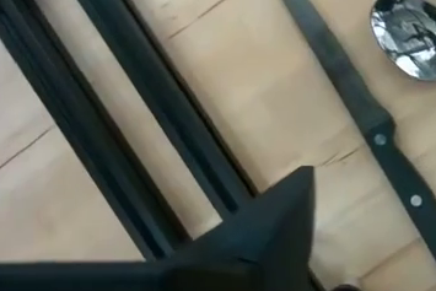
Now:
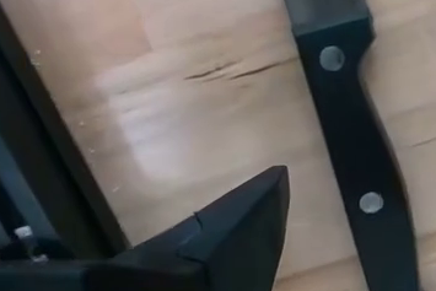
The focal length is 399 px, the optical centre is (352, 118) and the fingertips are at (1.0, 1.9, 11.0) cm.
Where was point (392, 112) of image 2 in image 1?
[414, 157]
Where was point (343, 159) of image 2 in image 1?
[398, 184]
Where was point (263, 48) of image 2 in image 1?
[350, 143]
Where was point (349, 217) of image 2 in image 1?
[409, 214]
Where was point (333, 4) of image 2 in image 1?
[373, 115]
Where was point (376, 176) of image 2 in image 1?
[415, 188]
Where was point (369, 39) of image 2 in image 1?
[393, 127]
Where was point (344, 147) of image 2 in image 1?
[397, 178]
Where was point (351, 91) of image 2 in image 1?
[393, 151]
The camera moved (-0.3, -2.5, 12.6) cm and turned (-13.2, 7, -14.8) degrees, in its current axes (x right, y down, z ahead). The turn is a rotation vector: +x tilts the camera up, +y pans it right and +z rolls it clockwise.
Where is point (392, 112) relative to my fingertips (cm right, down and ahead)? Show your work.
In image 1: (414, 157)
Lens distortion: small
Without the rotation = (414, 157) rotated by (13.2, -7, 14.8) degrees = (365, 74)
Parallax in y = 74 - 112 = -38 px
Pixels from centre = 74 - 118 = -44 px
Depth = (focal length * move down - pixels from centre * move ahead) / parallax = (399 * (-2.5) - (-44) * 12.6) / (-38) = (-997.5 - (-554.4)) / (-38) = -443.1 / (-38) = 11.7 cm
Right of the camera = (x - centre x) * depth / focal length = (392 - 352) * 11.7 / 399 = 1.2 cm
Down from the camera = (y - centre y) * depth / focal length = (112 - 118) * 11.7 / 399 = -0.2 cm
Offset = (right, down, depth) - fingertips = (1.2, -0.2, 11.7) - (1.0, 1.9, 11.0) = (0.2, -2.1, 0.7) cm
Would the fingertips close on that exact spot? maybe
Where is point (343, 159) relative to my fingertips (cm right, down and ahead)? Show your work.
In image 1: (398, 184)
Lens distortion: small
Without the rotation = (398, 184) rotated by (13.2, -7, 14.8) degrees = (343, 95)
Parallax in y = 95 - 159 = -64 px
Pixels from centre = 95 - 118 = -23 px
Depth = (focal length * move down - pixels from centre * move ahead) / parallax = (399 * (-2.5) - (-23) * 12.6) / (-64) = (-997.5 - (-289.8)) / (-64) = -707.7 / (-64) = 11.1 cm
Right of the camera = (x - centre x) * depth / focal length = (343 - 352) * 11.1 / 399 = -0.3 cm
Down from the camera = (y - centre y) * depth / focal length = (159 - 118) * 11.1 / 399 = 1.1 cm
Offset = (right, down, depth) - fingertips = (-0.3, 1.1, 11.1) - (1.0, 1.9, 11.0) = (-1.3, -0.8, 0.1) cm
Would the fingertips close on that exact spot? yes
